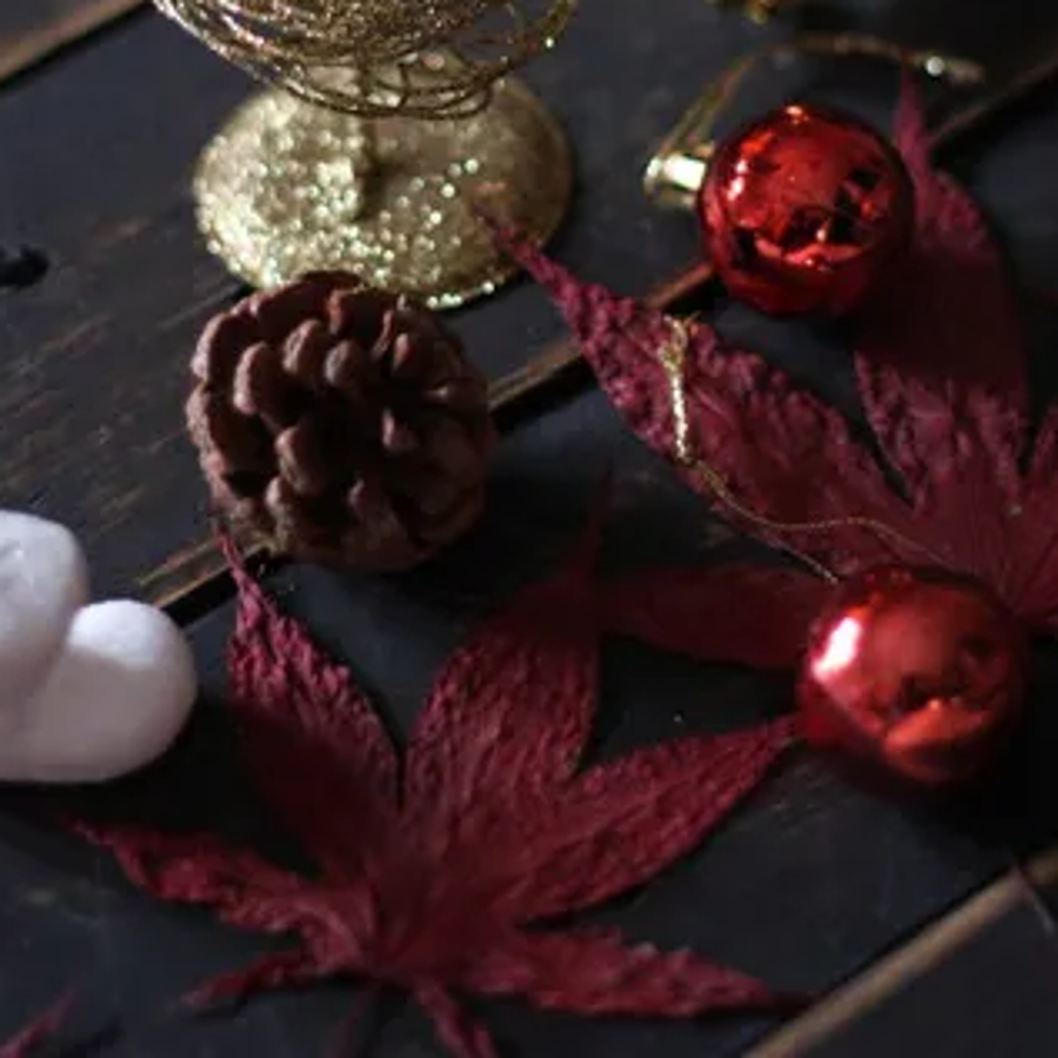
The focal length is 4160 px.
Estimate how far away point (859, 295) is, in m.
0.481
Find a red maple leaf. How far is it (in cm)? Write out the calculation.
Location: (458, 822)
Endpoints: (85, 829), (692, 842)
Size in pixels = √((692 - 85)² + (842 - 829)²) = 607 px
True size ≈ 6.5 cm
Depth = focal length · true size / size in pixels = 4160 · 6.5 / 607 = 44.5 cm
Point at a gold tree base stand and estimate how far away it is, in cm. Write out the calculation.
Location: (382, 191)
Endpoints: (195, 198), (569, 188)
Size in pixels = √((569 - 195)² + (198 - 188)²) = 374 px
True size ≈ 4.5 cm
Depth = focal length · true size / size in pixels = 4160 · 4.5 / 374 = 50.1 cm
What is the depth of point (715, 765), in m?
0.453
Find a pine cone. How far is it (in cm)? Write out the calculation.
Location: (342, 425)
Endpoints: (205, 328), (475, 518)
Size in pixels = √((475 - 205)² + (518 - 328)²) = 330 px
True size ≈ 3.6 cm
Depth = focal length · true size / size in pixels = 4160 · 3.6 / 330 = 45.4 cm
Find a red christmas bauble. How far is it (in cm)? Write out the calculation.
Location: (916, 675)
Endpoints: (802, 665), (1026, 685)
Size in pixels = √((1026 - 802)² + (685 - 665)²) = 225 px
True size ≈ 2.4 cm
Depth = focal length · true size / size in pixels = 4160 · 2.4 / 225 = 44.4 cm
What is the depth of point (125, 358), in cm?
49.3
